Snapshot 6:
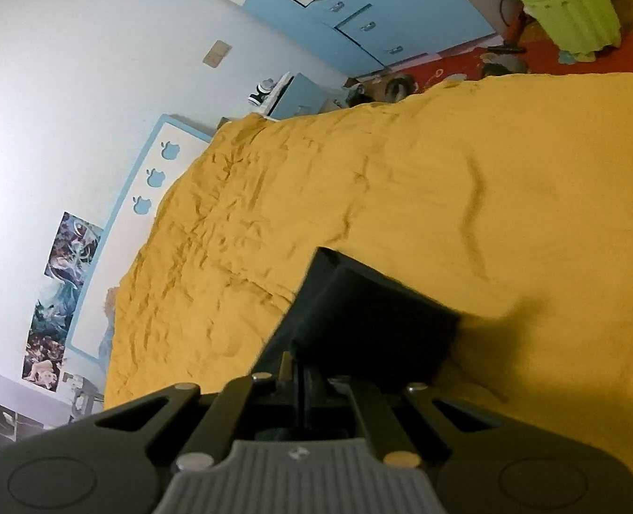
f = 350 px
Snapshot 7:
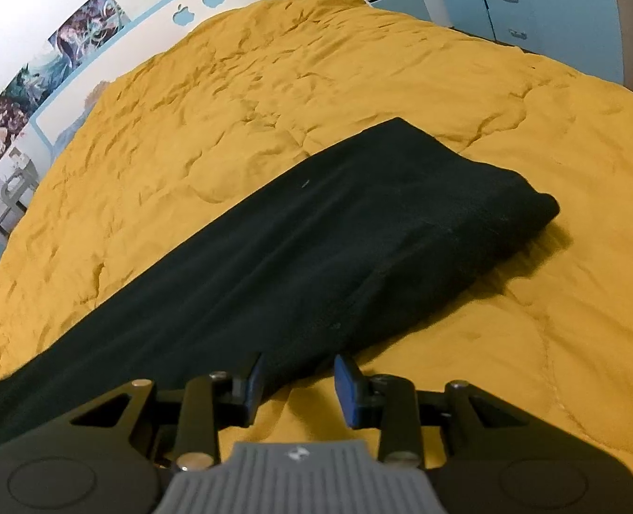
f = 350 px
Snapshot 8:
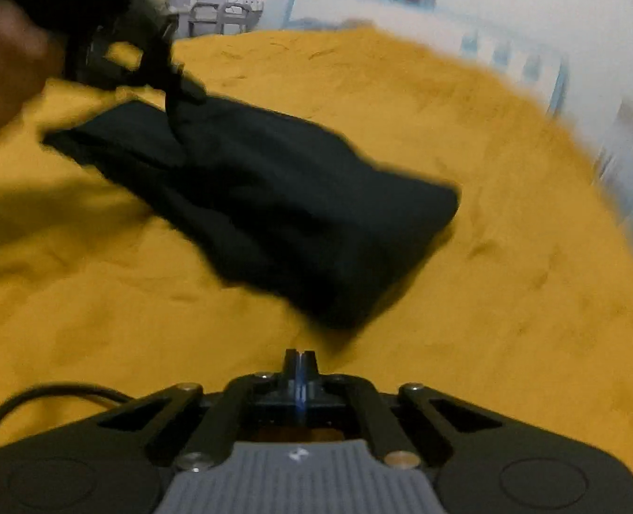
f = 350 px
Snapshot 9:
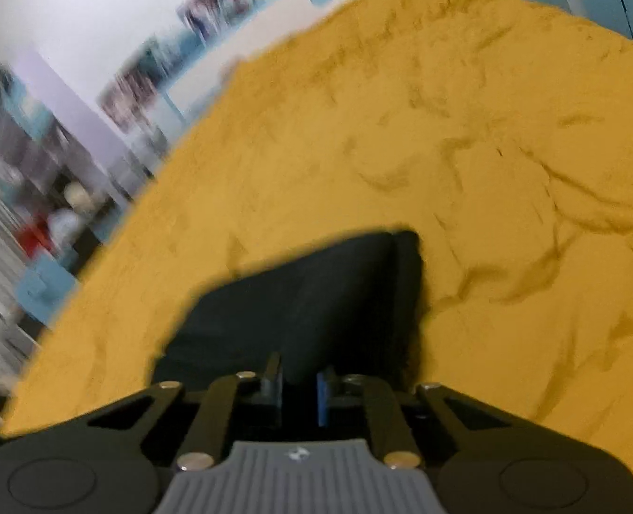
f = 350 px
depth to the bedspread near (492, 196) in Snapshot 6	0.8 feet
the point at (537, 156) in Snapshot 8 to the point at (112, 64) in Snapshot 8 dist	2.8 feet
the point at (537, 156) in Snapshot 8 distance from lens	2.3 feet
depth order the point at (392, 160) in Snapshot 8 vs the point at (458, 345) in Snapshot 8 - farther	The point at (392, 160) in Snapshot 8
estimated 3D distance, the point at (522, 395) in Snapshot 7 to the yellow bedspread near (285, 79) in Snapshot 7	2.0 feet
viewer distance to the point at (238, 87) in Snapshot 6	6.3 feet
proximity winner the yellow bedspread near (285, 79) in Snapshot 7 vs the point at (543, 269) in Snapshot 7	The point at (543, 269) in Snapshot 7
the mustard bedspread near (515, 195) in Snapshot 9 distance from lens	0.8 feet
